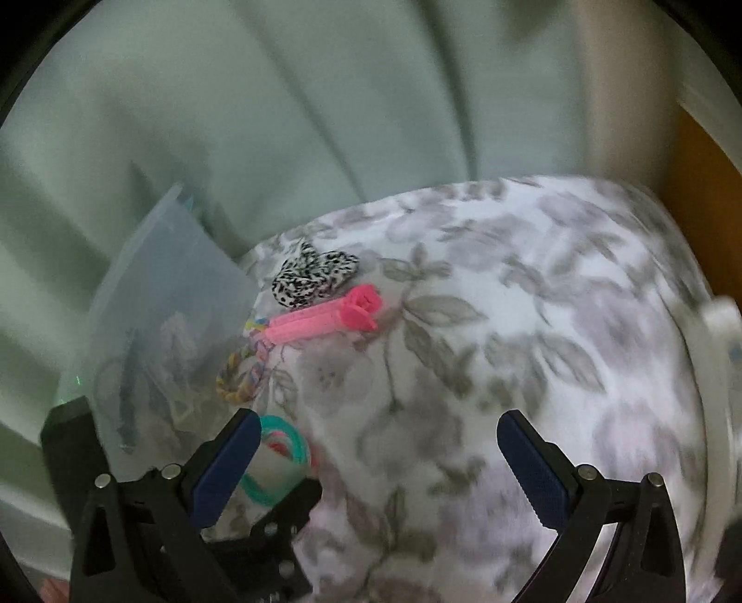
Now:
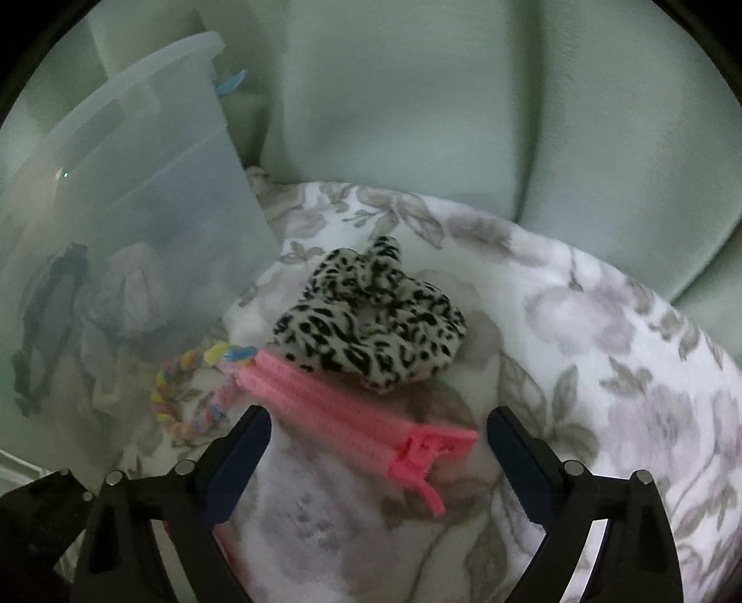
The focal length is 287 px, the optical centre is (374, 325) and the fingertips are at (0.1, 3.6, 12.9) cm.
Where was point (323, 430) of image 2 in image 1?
[309, 324]
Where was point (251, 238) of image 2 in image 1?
[240, 284]
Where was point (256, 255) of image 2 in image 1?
[247, 293]
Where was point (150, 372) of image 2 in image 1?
[208, 389]
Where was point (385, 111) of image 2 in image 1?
[277, 185]
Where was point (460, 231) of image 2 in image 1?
[342, 223]
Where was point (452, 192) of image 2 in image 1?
[330, 208]
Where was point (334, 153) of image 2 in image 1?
[263, 219]
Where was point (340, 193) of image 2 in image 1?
[276, 241]
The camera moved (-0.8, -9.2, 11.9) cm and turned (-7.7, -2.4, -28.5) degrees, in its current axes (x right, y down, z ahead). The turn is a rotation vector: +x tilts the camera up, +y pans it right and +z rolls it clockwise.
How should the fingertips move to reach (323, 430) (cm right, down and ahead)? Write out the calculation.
Match in image 1: (309, 324)
Lens distortion: small
With the camera's turn undone = (309, 324) rotated by (7.7, 2.4, 28.5) degrees = (338, 259)
Disparity in y = 259 - 430 = -171 px
Pixels from centre = 259 - 325 = -66 px
Depth = (focal length * move down - pixels from centre * move ahead) / disparity = (287 * (-9.2) - (-66) * 11.9) / (-171) = (-2640.4 - (-785.4)) / (-171) = -1855 / (-171) = 10.8 cm
Right of the camera: about -2.0 cm
Down from the camera: about 4.3 cm
From the fingertips = (right, down, depth) - fingertips = (-2.0, 4.3, 10.8) - (0.1, 3.6, 12.9) = (-2.1, 0.7, -2.1) cm
If I closed now, would that point be between the fingertips? maybe
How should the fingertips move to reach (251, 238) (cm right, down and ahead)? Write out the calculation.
Match in image 1: (240, 284)
Lens distortion: too large to triangulate
Estimated depth: about 17.2 cm
Right of the camera: about -8.2 cm
Down from the camera: about -5.8 cm
From the fingertips = (right, down, depth) - fingertips = (-8.2, -5.8, 17.2) - (0.1, 3.6, 12.9) = (-8.3, -9.4, 4.3) cm
If I closed now, would that point be between the fingertips? no
